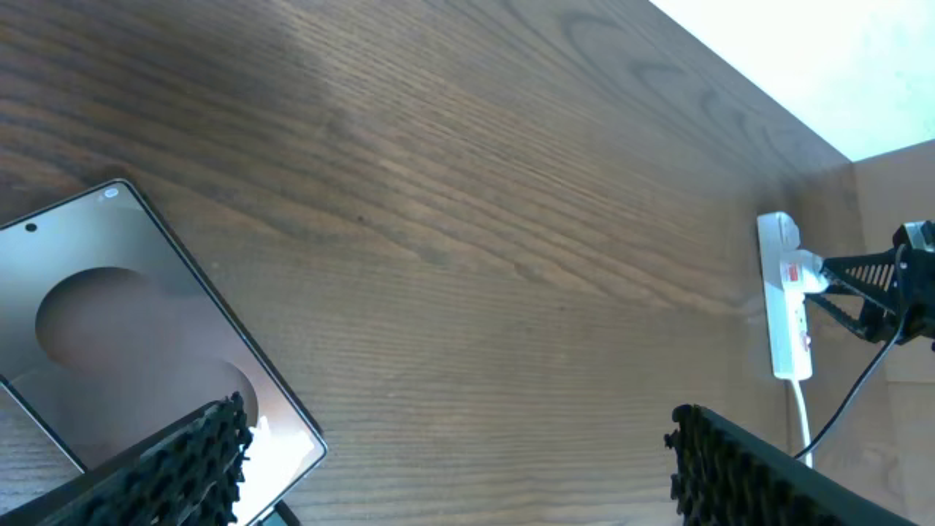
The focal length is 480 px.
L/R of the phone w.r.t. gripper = Left
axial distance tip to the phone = 9.2cm
